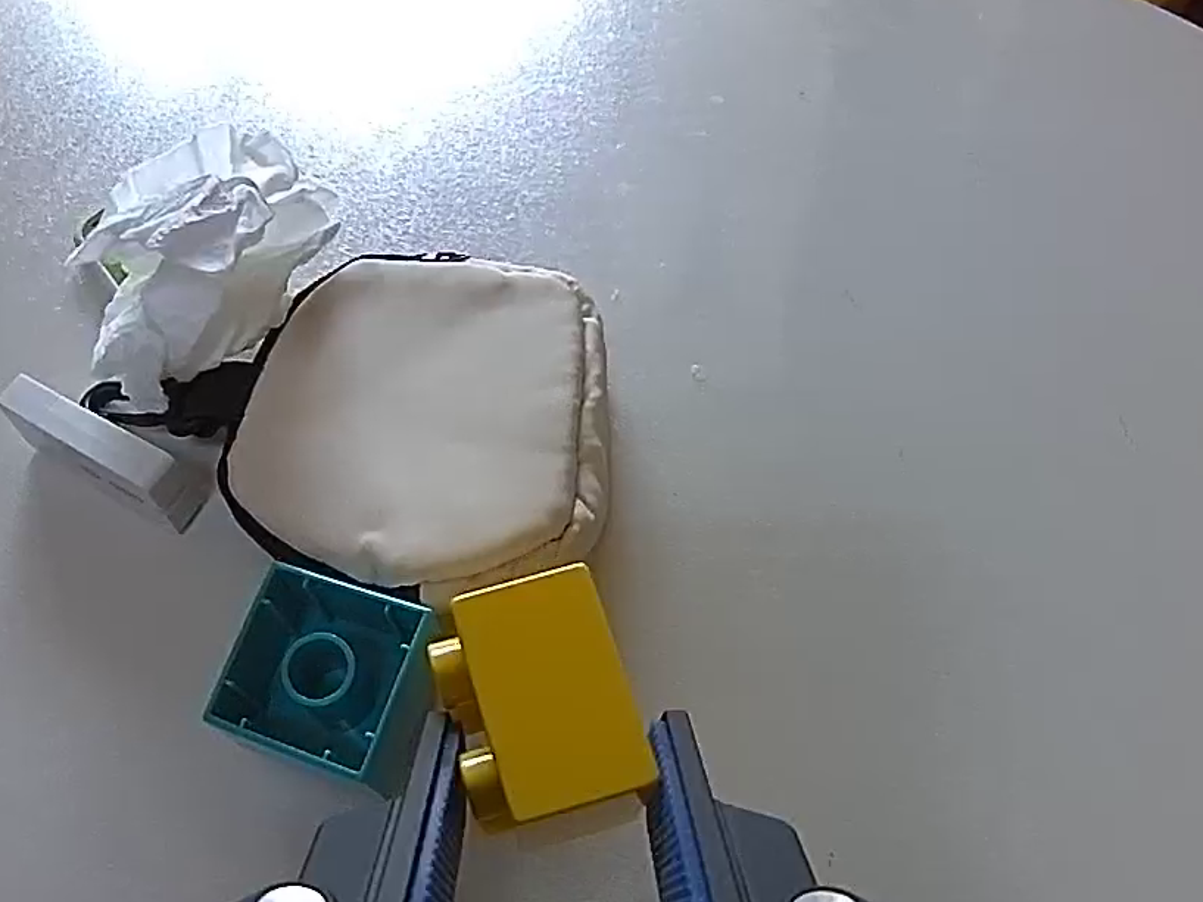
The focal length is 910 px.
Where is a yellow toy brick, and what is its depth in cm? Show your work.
Position in the image: (536, 684)
Edges: (503, 584), (569, 809)
Apparent size = sqrt((569 - 503)**2 + (809 - 584)**2) = 234 px
Actual size ~ 3.0 cm
Depth = focal length * actual size / apparent size = 910 * 3.0 / 234 = 11.7 cm
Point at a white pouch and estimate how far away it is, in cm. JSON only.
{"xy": [421, 420], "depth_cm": 17.6}
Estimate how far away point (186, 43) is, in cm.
28.5
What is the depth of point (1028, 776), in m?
0.151
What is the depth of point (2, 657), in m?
0.173
